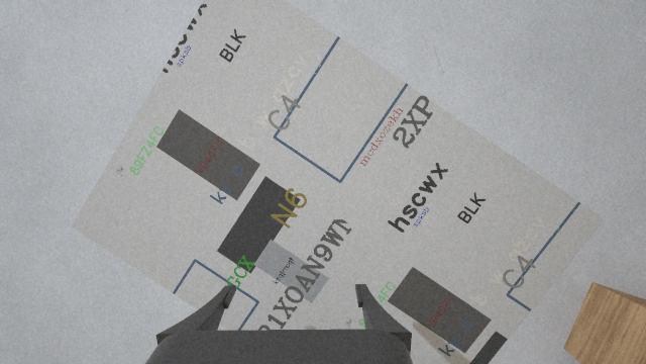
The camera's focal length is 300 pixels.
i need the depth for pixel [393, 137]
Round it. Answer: 20 cm.
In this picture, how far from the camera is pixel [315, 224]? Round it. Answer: 21 cm.
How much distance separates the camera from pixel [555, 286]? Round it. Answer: 20 cm.
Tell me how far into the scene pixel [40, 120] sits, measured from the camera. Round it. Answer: 21 cm.
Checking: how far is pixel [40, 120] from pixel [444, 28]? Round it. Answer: 28 cm.
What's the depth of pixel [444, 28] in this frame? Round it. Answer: 19 cm.
